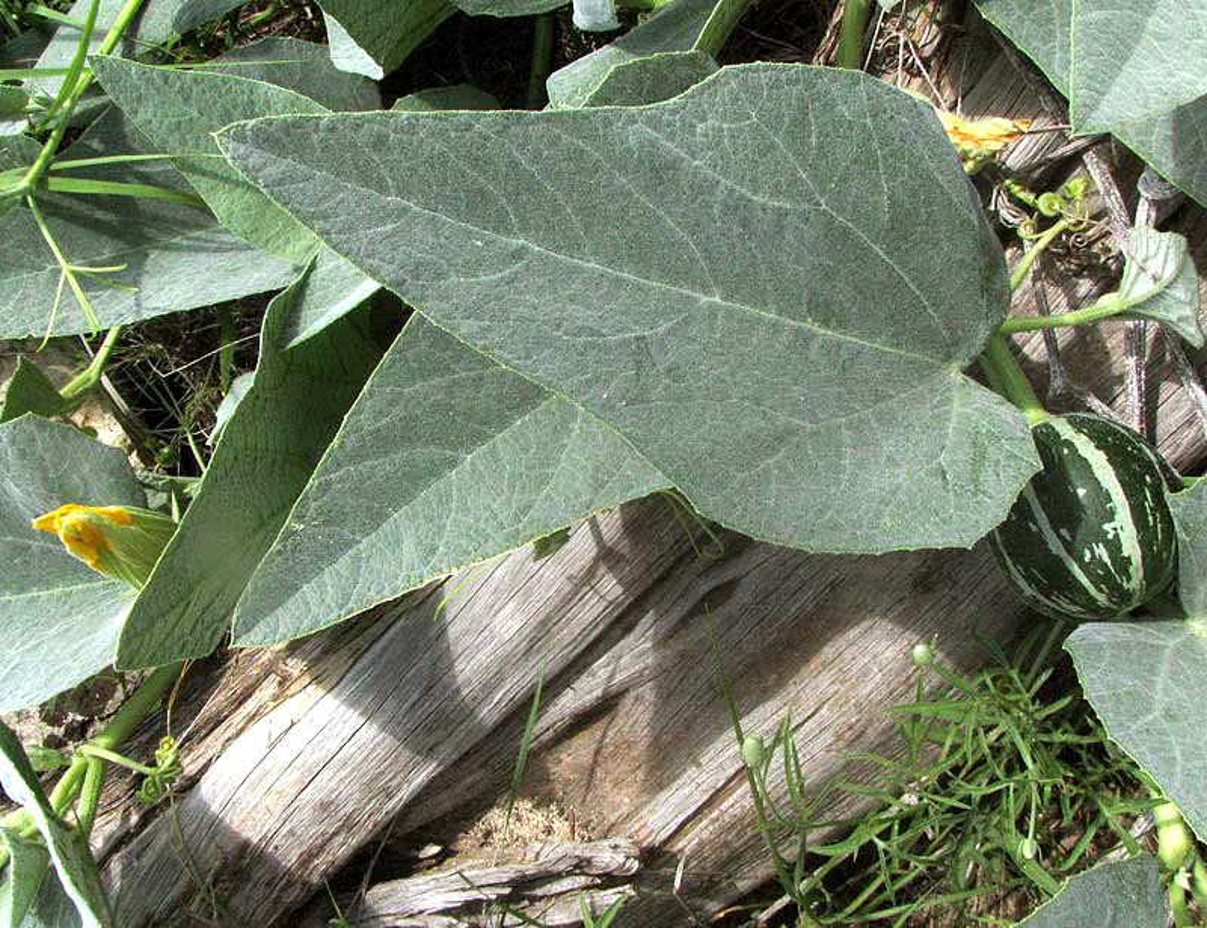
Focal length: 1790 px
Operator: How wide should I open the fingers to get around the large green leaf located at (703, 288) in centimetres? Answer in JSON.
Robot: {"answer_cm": 13}
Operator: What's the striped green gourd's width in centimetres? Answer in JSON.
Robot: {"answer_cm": 6}
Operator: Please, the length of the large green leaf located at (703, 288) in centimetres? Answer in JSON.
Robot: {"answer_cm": 27}
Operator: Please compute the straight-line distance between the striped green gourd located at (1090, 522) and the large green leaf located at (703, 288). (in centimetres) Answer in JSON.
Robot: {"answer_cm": 18}
